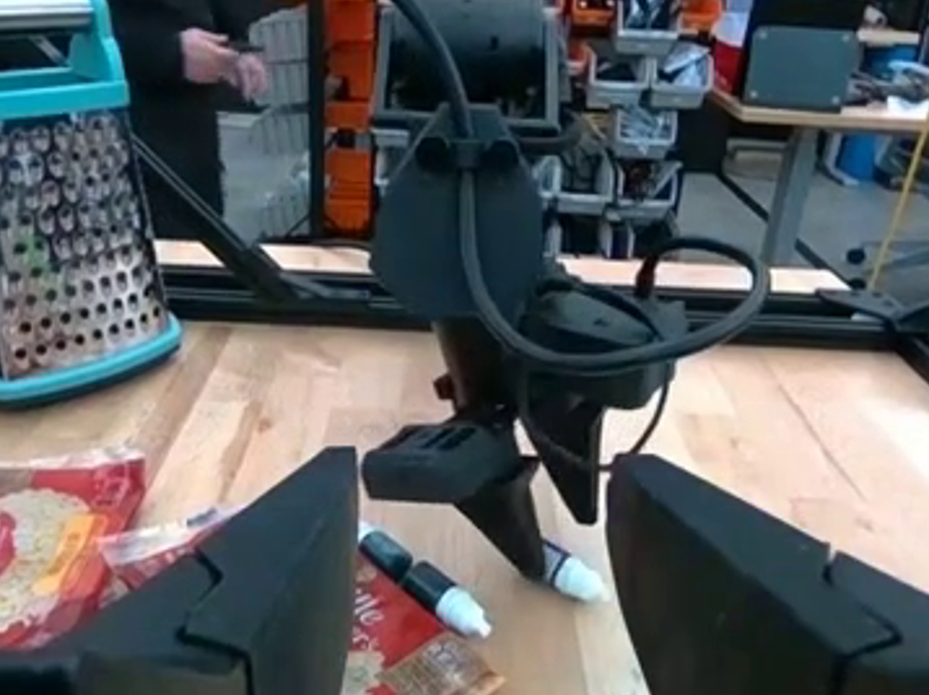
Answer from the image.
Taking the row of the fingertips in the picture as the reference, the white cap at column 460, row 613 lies below it.
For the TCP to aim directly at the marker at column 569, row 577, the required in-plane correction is 7.5 centimeters right and 20.2 centimeters down.
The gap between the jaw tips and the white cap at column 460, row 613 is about 29.7 centimeters.
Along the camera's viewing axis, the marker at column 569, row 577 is 41.9 centimeters out.
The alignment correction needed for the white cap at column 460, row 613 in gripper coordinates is 1.8 centimeters right and 19.8 centimeters down.
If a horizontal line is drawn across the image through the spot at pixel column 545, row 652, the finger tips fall above it.
